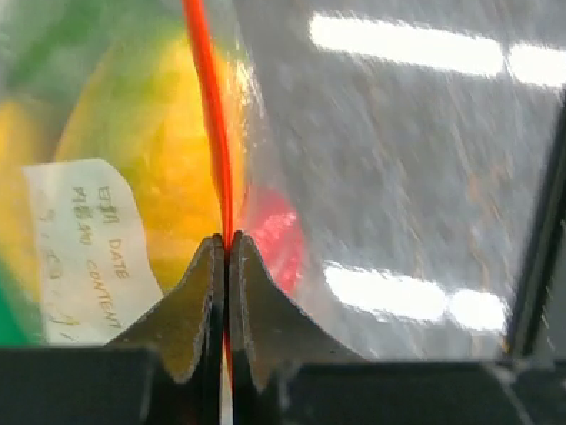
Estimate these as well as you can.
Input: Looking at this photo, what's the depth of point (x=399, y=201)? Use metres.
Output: ~0.353 m.
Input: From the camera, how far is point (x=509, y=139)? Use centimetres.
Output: ~34.9 cm.
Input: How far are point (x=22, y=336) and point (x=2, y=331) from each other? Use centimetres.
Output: ~1.2 cm.
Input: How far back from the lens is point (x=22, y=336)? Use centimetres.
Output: ~31.0 cm.
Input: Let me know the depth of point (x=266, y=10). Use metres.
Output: ~0.331 m.
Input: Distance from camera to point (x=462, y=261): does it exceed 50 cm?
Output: No.
